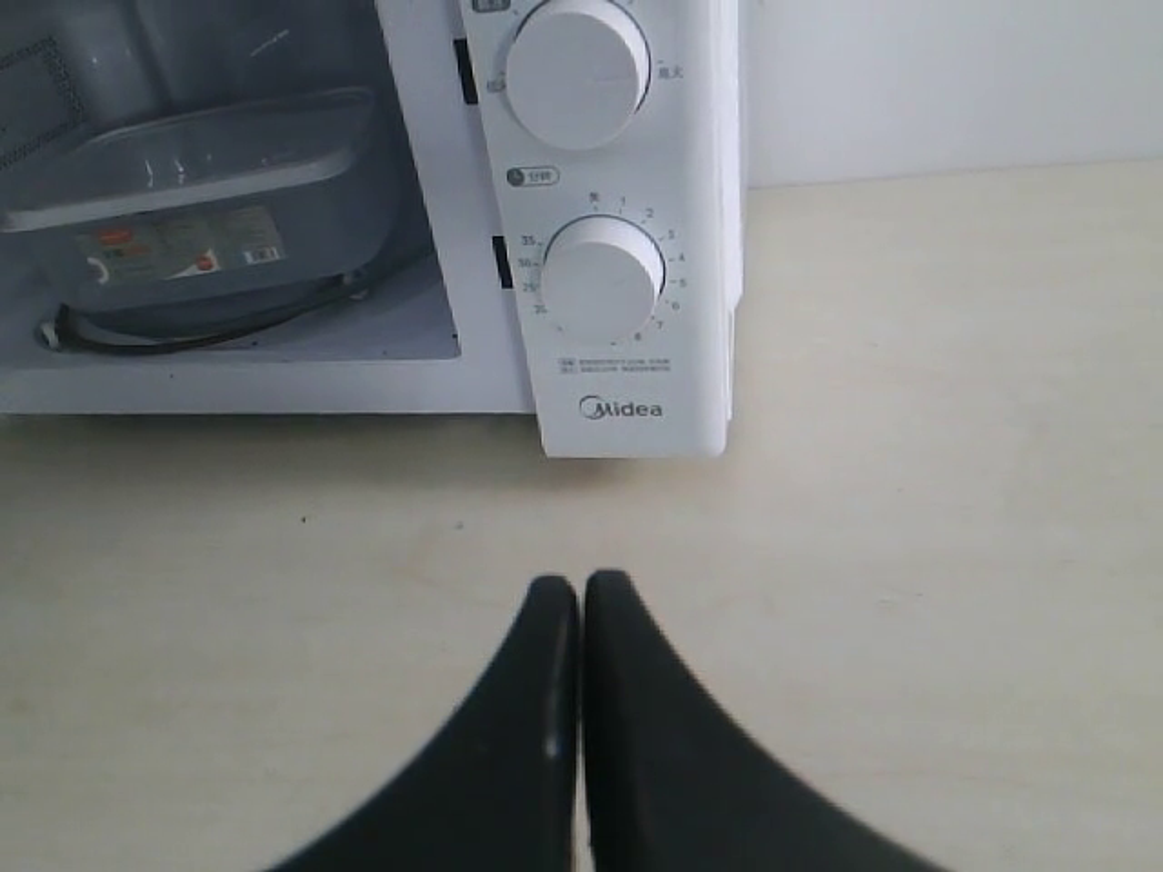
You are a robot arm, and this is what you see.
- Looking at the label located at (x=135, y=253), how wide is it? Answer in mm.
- approx. 32mm
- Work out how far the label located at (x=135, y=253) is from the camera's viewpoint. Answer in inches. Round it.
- approx. 19in
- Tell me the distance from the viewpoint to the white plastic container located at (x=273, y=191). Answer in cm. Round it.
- approx. 45cm
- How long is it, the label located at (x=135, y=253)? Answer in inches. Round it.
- approx. 4in
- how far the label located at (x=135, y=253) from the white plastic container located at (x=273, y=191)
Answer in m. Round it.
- approx. 0.09m
